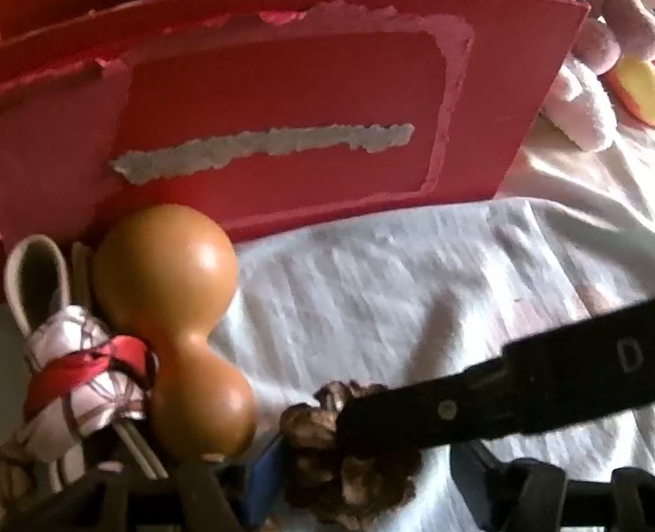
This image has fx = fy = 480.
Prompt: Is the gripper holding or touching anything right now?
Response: Yes, its black jaw appears to be touching a brown pine cone.

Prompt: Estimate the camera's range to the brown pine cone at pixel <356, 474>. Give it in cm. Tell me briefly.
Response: It's roughly 13.6 cm from the lens.

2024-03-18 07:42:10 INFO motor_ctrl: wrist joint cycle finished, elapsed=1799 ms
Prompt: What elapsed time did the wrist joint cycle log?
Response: 1799 ms

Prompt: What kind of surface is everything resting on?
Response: A wrinkled whitish cloth

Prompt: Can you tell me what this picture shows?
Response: A black gripper reaches over a pine cone beside a shiny brown gourd-shaped object and a bundle with a red band, with a worn red box behind them and part of a plush toy in the corner.

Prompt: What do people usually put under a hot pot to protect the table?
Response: A trivet

